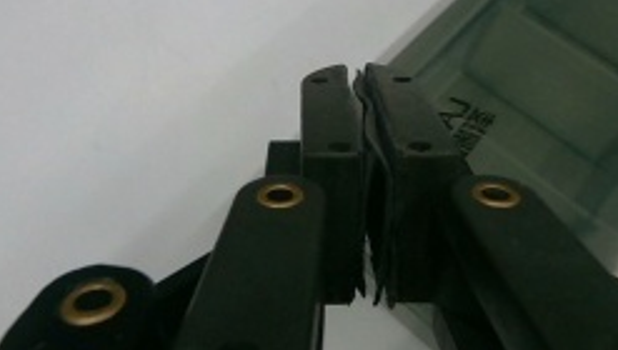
Input: Quick one: depth of the spot at column 141, row 38?
a. 18.9 inches b. 3.9 inches c. 8.6 inches d. 41.5 inches
Output: c
Input: Quick one: depth of the white worktop located at column 63, row 86?
a. 4.4 inches b. 8.2 inches
Output: b
Input: Quick one: depth of the spot at column 421, row 178?
a. 1.8 inches b. 3.3 inches c. 6.0 inches
Output: b
Input: Quick one: depth of the spot at column 454, row 291?
a. 3.2 inches b. 0.7 inches c. 1.4 inches
Output: a
